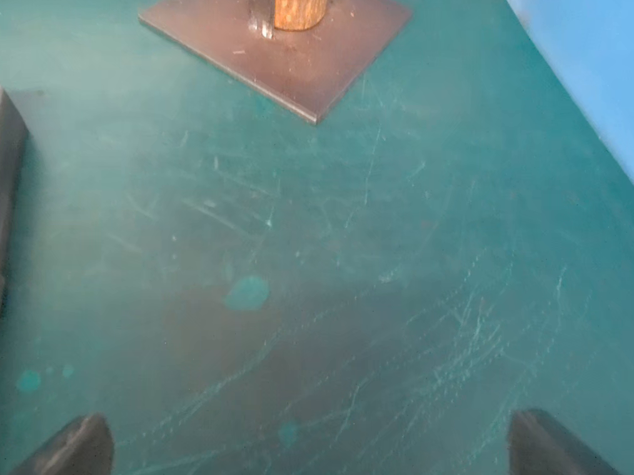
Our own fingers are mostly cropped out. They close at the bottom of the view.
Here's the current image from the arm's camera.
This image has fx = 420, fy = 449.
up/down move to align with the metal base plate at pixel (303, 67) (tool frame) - 0.042 m up.
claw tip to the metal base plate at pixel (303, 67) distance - 0.223 m.
